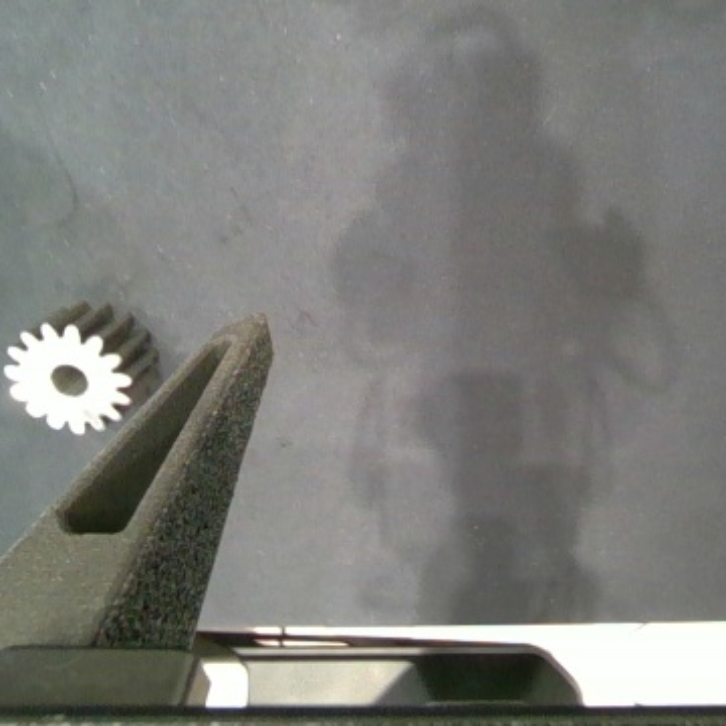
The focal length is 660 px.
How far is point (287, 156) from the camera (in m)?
0.266
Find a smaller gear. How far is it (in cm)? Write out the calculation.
Location: (81, 374)
Edge pixels: (30, 412), (133, 319)
Span in the image = √((133 - 30)² + (412 - 319)²) = 139 px
Physical span ≈ 5.7 cm
Distance = focal length × physical span / span in the image = 660 × 5.7 / 139 = 27.1 cm
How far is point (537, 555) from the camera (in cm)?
35.3
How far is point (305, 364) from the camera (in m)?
0.303
